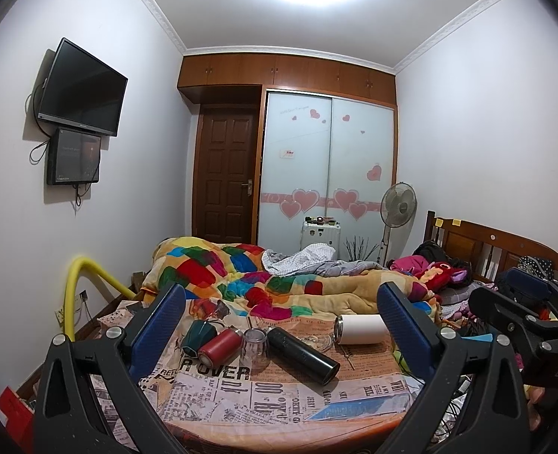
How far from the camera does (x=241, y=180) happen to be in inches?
117.32

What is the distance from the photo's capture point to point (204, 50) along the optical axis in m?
2.01

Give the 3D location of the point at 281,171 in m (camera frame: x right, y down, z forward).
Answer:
(0.029, -0.582, 2.385)

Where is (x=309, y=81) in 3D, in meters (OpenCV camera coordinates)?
(0.339, -1.607, 2.161)

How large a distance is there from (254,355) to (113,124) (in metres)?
1.59

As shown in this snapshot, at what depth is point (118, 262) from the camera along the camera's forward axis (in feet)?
4.85

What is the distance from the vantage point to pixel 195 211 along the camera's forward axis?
3047 millimetres

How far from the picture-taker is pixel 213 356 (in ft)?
1.46

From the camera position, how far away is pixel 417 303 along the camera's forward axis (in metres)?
0.85

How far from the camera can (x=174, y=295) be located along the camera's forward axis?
99 millimetres

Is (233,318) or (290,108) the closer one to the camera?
(233,318)

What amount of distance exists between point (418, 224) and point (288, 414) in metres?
2.08

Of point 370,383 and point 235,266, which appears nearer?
point 370,383

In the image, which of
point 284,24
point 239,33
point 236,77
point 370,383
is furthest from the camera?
point 236,77

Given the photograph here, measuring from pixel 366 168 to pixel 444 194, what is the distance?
1.01 m

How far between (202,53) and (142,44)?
1.01m

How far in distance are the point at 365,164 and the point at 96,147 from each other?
2.49 m

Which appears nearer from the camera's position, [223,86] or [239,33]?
[239,33]

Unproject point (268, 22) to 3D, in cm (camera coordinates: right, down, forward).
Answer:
(-10.9, -192.8, 152.4)

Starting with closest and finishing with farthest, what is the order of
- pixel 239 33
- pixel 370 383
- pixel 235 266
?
pixel 370 383, pixel 235 266, pixel 239 33

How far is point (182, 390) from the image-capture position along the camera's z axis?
368mm

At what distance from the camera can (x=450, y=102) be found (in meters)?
1.27

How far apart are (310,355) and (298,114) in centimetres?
236.2
